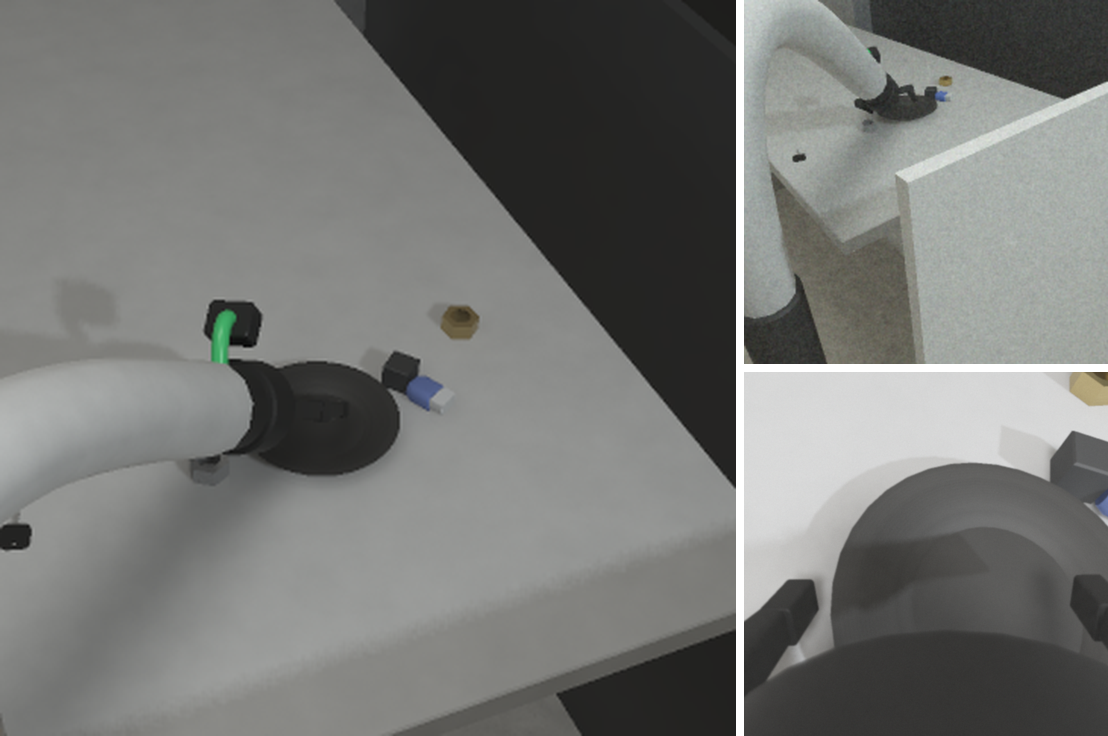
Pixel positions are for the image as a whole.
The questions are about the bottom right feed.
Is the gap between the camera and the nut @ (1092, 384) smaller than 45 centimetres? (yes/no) Yes.
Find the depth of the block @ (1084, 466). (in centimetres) 16.8 centimetres.
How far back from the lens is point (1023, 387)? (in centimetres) 23.2 centimetres.
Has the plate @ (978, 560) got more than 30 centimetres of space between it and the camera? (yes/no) No.
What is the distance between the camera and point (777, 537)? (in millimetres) 148 millimetres.
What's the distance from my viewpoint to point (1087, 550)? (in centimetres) 16.3 centimetres.
